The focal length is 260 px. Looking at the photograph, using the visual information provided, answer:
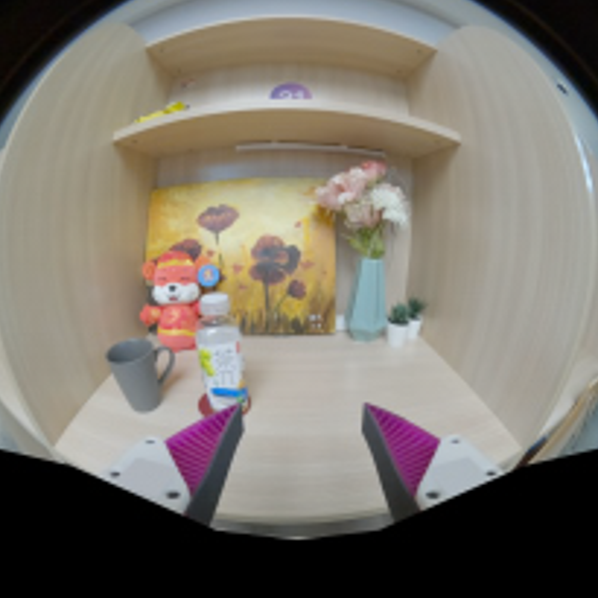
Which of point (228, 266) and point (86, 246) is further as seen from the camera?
point (228, 266)

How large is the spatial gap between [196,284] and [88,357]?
0.975 feet

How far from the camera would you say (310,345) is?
595 millimetres

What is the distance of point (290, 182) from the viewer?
1.957ft

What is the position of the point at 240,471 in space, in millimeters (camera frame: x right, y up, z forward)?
(-72, -211, 256)

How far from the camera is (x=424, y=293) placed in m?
0.624

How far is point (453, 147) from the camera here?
40.8 cm

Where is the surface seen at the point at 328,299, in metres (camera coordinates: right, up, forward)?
(0.072, 0.000, 0.628)

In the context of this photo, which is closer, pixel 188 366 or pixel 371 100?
pixel 188 366

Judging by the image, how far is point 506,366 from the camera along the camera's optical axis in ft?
1.012

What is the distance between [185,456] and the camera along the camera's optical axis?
3.46 inches

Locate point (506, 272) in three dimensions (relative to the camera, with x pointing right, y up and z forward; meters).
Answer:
(0.348, 0.048, 0.319)

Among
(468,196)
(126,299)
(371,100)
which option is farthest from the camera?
(371,100)

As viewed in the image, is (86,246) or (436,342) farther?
(436,342)

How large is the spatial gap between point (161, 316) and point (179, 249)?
18.4 cm

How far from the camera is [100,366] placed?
15.26 inches

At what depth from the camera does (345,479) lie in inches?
9.61

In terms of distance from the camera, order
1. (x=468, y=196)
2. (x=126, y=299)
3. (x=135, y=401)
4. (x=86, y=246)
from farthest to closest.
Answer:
(x=126, y=299)
(x=468, y=196)
(x=86, y=246)
(x=135, y=401)

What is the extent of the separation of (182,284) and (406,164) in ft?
2.223

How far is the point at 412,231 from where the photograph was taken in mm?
671

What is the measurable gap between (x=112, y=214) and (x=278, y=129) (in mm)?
412

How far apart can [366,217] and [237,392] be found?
1.415 feet

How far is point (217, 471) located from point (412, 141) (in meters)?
0.651
